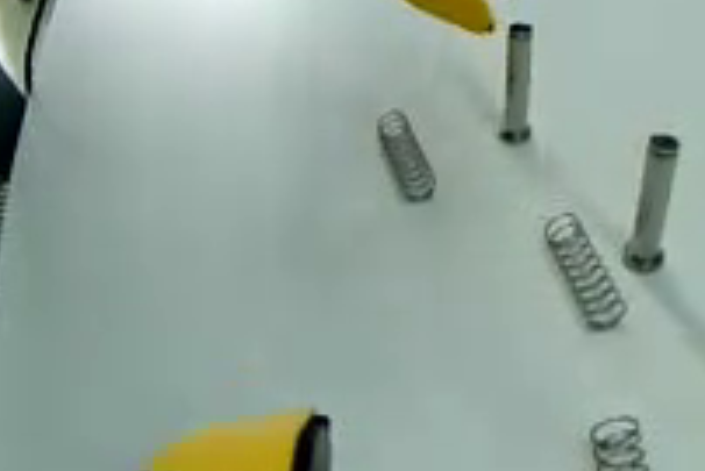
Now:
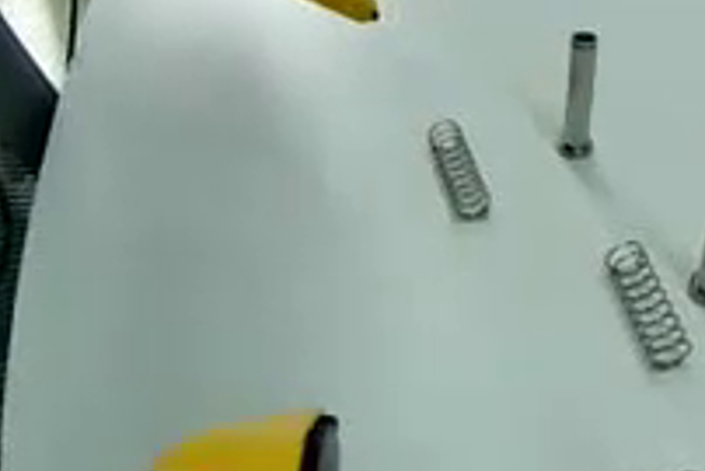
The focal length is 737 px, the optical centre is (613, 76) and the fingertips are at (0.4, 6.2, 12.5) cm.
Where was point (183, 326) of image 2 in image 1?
[152, 315]
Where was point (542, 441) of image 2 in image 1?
[489, 397]
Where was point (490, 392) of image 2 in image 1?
[439, 356]
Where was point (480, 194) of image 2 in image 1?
[426, 177]
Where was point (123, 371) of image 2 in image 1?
[98, 362]
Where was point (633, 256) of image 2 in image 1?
[569, 227]
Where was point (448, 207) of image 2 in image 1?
[397, 191]
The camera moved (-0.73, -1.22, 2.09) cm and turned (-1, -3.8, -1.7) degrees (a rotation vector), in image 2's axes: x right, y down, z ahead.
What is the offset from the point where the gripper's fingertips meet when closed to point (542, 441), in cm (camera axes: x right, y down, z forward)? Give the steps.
Match in image 1: (489, 397)
Lens distortion: too large to triangulate
Depth ≈ 20.4 cm
Right of the camera ≈ -2.1 cm
Down from the camera ≈ 11.1 cm
From the fingertips = (right, down, depth) − fingertips = (-2.1, 11.1, 20.4) − (0.4, 6.2, 12.5) = (-2.5, 4.9, 7.9) cm
Between the fingers? no
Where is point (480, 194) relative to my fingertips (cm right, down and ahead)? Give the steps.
Match in image 1: (426, 177)
Lens distortion: small
Without the rotation = (426, 177) rotated by (1, 3.8, 1.7) degrees = (475, 158)
Disparity in y = 158 − 194 = -36 px
Pixels from centre = 158 − 76 = 82 px
Depth = (focal length × move down − pixels from centre × move ahead) / disparity = (737 × (-1.22) − 82 × 2.09) / (-36) = (-899.14 − 171.38) / (-36) = -1070.52 / (-36) = 29.7 cm
Right of the camera = (x − centre x) × depth / focal length = (480 − 613) × 29.7 / 737 = -5.4 cm
Down from the camera = (y − centre y) × depth / focal length = (194 − 76) × 29.7 / 737 = 4.8 cm
From the fingertips = (right, down, depth) − fingertips = (-5.4, 4.8, 29.7) − (0.4, 6.2, 12.5) = (-5.8, -1.4, 17.2) cm
Between the fingers? no
